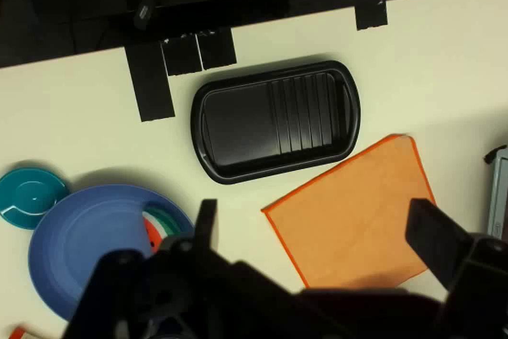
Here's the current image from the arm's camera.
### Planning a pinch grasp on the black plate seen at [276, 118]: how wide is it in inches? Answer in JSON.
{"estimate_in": 6.0}

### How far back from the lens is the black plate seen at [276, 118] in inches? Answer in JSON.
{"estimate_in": 21.3}

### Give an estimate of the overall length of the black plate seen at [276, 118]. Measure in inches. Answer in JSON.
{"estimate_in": 10.0}

